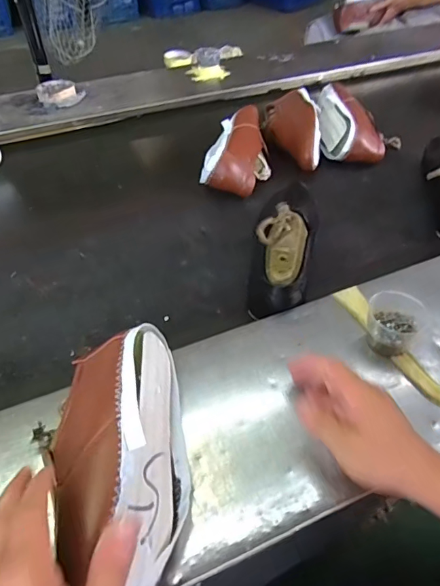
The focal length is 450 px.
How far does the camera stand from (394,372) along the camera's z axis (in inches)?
19.38

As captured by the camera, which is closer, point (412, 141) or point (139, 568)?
point (139, 568)

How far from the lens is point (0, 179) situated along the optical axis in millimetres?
878

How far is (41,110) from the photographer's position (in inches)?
38.90

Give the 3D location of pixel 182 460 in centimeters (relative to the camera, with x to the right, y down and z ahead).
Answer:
(-3.5, 15.6, 42.0)

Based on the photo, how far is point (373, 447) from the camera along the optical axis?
1.215ft

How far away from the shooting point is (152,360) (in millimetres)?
429

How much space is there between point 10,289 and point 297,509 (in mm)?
485

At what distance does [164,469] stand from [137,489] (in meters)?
0.050

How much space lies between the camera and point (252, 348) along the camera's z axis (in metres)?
0.513

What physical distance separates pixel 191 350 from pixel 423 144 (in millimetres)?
692

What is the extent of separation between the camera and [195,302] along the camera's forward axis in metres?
0.628

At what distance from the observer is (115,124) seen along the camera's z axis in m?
0.992

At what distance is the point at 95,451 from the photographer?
0.347 meters

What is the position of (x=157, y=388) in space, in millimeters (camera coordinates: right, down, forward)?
(-58, 90, 423)

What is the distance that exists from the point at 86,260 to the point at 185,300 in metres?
0.179

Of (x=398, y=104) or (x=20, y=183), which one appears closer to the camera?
(x=20, y=183)

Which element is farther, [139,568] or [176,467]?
[176,467]

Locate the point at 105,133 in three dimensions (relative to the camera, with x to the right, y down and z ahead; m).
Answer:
(-0.249, -0.349, 0.982)

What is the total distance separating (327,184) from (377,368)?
46.1 cm

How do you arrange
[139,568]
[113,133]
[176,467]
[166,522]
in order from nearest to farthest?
[139,568], [166,522], [176,467], [113,133]

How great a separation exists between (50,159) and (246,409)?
0.709 m

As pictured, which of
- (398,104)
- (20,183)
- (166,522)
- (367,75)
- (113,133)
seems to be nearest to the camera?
(166,522)
